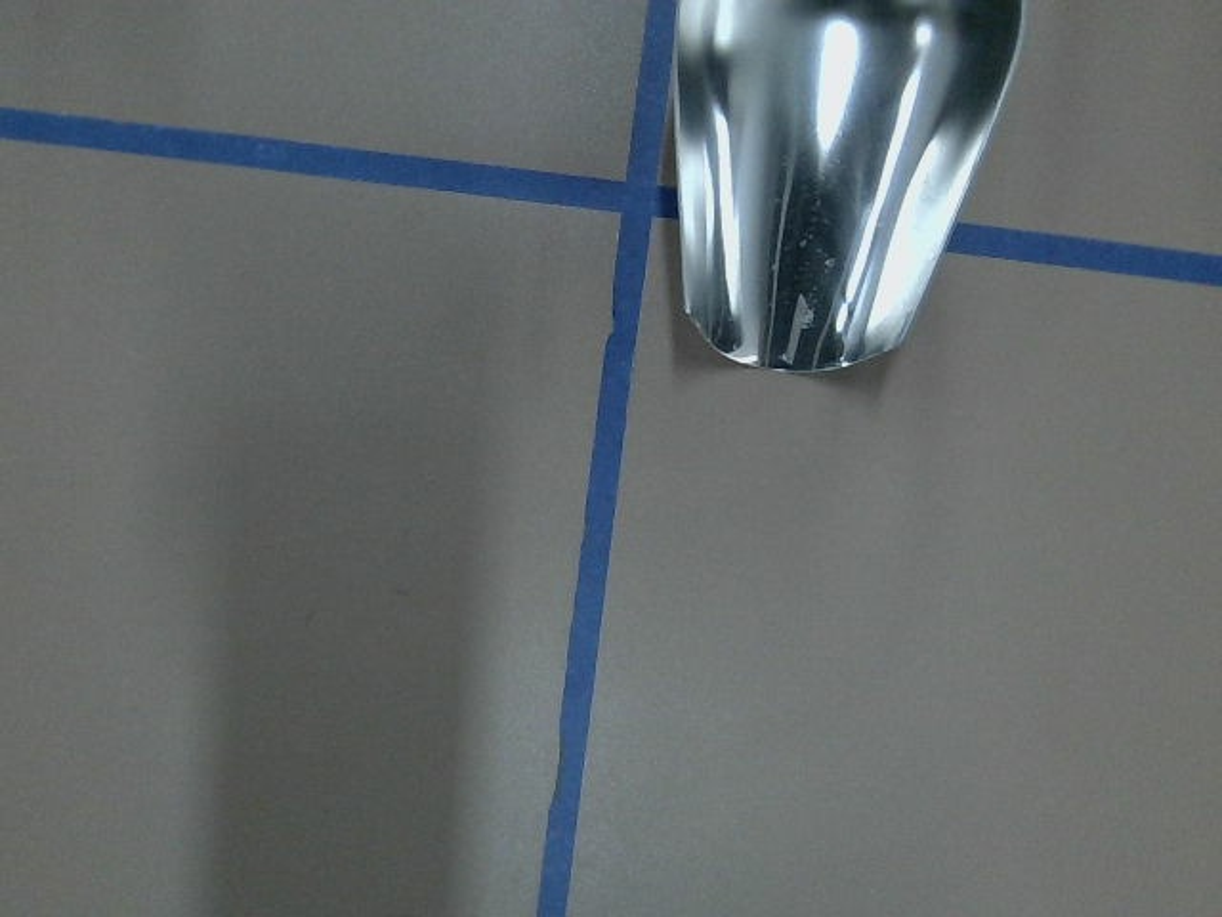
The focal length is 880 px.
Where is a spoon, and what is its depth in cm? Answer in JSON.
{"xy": [787, 167], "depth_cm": 26.5}
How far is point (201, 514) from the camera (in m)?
0.293
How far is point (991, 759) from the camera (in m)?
0.301
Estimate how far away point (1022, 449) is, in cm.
29.3
